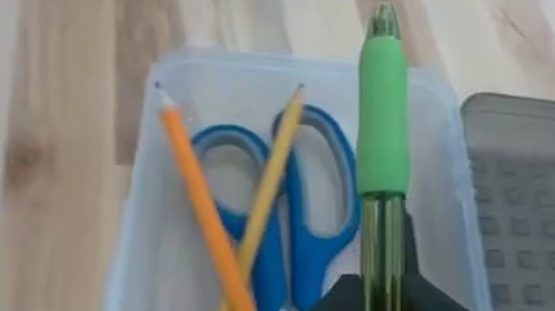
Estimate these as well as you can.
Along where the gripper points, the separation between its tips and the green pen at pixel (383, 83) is 11 millimeters.
